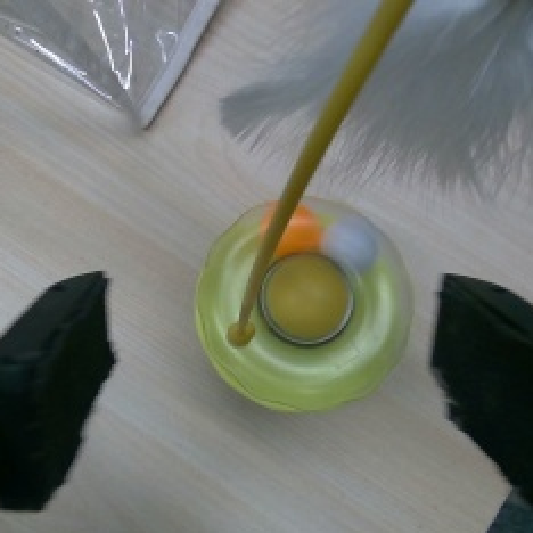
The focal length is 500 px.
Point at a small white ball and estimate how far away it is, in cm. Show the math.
Pixel: (349, 240)
Edge pixels: (331, 227), (374, 256)
Size in the image = √((374 - 331)² + (256 - 227)²) = 52 px
True size ≈ 2.0 cm
Distance = focal length × true size / size in the image = 500 × 2.0 / 52 = 19.2 cm
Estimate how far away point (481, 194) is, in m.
0.252
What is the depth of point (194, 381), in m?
0.245
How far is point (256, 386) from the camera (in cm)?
19.0
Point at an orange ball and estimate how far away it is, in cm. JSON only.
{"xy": [304, 231], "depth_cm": 19.3}
